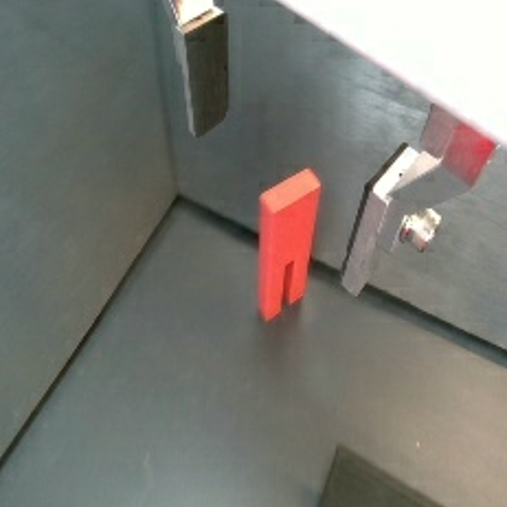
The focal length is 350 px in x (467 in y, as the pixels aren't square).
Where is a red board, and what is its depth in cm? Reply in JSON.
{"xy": [288, 209], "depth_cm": 22.4}
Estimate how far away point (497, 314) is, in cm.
27.1
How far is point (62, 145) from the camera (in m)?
0.282
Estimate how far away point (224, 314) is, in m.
0.299
